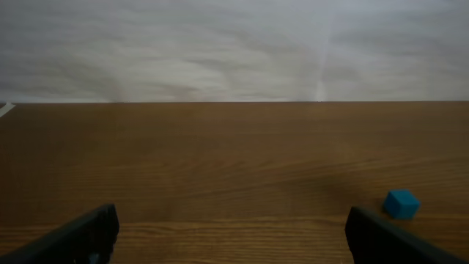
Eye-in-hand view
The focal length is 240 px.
In the photo, the blue cube is found to the right of the gripper.
Along where the gripper points, the separation between its tips and the blue cube is 172 mm.
